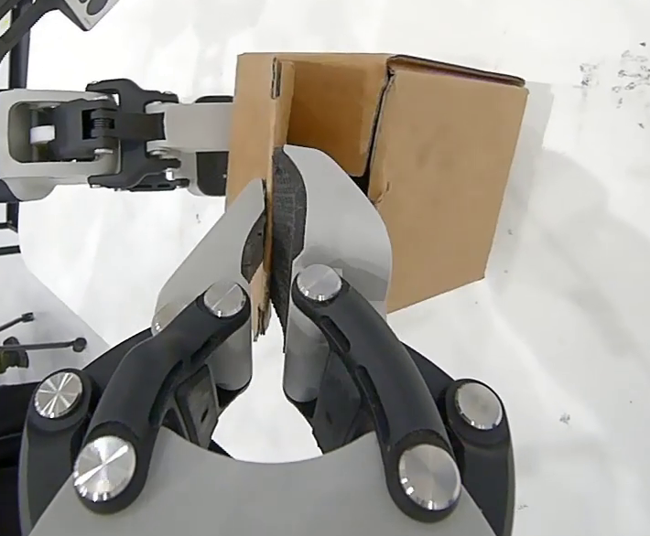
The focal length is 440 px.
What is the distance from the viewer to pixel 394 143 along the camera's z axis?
0.126 metres

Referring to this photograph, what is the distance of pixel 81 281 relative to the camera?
1.419 ft

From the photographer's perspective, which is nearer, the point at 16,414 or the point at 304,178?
the point at 304,178

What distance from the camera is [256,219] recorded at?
0.105 metres

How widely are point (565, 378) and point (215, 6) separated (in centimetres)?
29.4

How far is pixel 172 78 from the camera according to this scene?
31.0cm

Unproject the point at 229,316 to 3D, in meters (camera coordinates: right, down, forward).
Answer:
(-0.019, 0.009, 0.085)

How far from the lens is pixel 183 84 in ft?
0.997

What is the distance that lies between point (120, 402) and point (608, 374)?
0.186m

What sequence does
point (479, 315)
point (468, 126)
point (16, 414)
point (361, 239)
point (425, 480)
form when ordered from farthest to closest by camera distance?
1. point (16, 414)
2. point (479, 315)
3. point (468, 126)
4. point (361, 239)
5. point (425, 480)

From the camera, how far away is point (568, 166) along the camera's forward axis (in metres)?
0.179

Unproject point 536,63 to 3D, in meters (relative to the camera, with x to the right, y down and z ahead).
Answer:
(0.088, -0.083, 0.176)

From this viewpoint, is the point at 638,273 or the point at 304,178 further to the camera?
the point at 638,273

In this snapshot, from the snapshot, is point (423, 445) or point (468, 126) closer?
point (423, 445)

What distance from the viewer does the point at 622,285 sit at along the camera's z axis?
17.8cm

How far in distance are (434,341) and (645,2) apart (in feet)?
0.554

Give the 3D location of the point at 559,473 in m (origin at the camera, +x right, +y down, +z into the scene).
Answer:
(0.096, 0.086, 0.206)

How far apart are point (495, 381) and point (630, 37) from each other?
15.3 centimetres

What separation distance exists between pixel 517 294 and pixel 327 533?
0.165 metres

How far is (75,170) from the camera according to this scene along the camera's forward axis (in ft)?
0.575

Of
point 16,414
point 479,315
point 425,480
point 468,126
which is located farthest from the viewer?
point 16,414

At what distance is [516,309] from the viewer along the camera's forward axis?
0.667 feet

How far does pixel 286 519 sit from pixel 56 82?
1.656 feet
